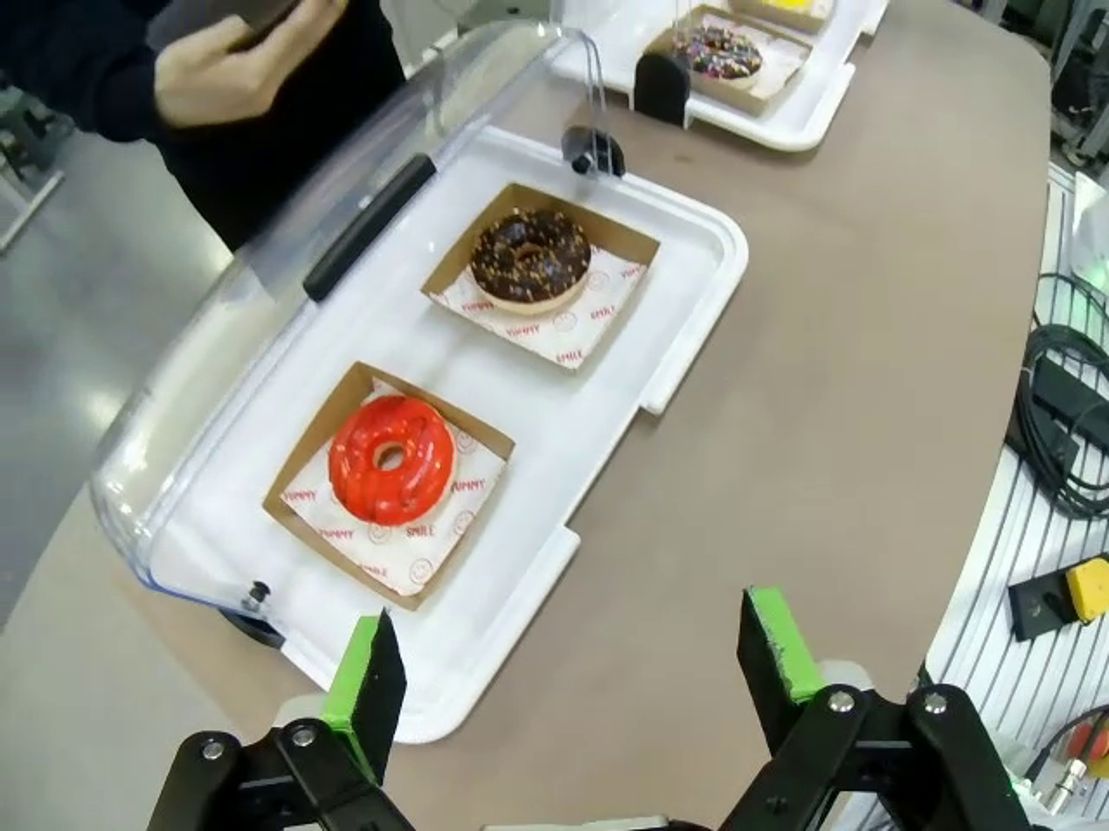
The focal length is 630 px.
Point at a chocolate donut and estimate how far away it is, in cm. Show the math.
Pixel: (529, 260)
Edge pixels: (478, 287), (585, 233)
Apparent size = sqrt((585 - 478)^2 + (287 - 233)^2) = 120 px
Real size ≈ 9.2 cm
Depth = focal length * real size / apparent size = 630 * 9.2 / 120 = 48.3 cm
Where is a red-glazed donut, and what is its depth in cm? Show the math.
Pixel: (394, 425)
Edge pixels: (392, 395), (392, 525)
Apparent size = 525 - 395 = 130 px
Real size ≈ 9.1 cm
Depth = focal length * real size / apparent size = 630 * 9.1 / 130 = 44.1 cm
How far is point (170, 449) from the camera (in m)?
0.284
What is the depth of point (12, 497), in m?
1.522
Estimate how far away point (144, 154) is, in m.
2.059
